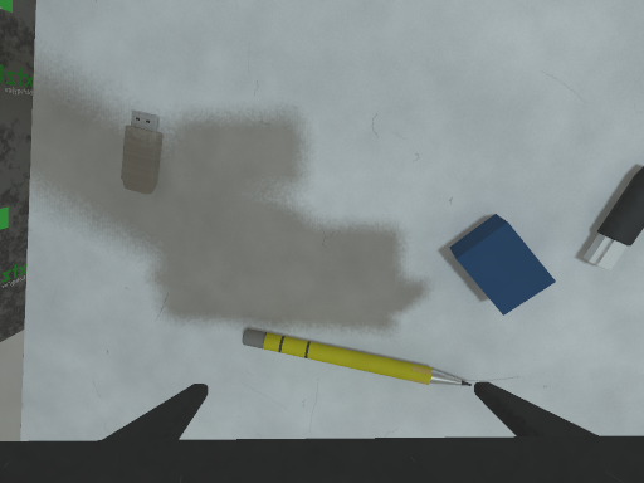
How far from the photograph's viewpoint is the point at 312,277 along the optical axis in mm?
238

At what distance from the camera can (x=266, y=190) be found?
0.228 m

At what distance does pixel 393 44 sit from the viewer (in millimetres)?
199

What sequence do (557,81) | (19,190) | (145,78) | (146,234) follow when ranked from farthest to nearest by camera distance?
(19,190) > (146,234) > (145,78) > (557,81)

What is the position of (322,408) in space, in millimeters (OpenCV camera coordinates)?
(0, 110, 260)

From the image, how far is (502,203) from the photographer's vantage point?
0.211m

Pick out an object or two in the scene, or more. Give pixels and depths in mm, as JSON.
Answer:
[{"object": "plug", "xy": [619, 225], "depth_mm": 193}, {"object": "block", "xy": [501, 264], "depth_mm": 197}, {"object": "pen", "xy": [347, 359], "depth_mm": 237}]

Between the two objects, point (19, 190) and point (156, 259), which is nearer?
point (156, 259)

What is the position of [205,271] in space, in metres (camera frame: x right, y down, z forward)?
(-0.073, 0.019, 0.247)

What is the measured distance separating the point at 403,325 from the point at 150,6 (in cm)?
22.7

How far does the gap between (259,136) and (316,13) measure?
6.9 centimetres

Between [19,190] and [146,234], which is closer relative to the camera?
[146,234]

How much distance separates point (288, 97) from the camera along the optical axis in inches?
8.38

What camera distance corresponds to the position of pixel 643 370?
0.222 meters

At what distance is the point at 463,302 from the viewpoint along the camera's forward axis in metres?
0.228

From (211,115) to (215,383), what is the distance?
0.174 meters

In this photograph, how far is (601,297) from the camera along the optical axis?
21.5cm

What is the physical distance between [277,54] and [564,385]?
0.814 ft
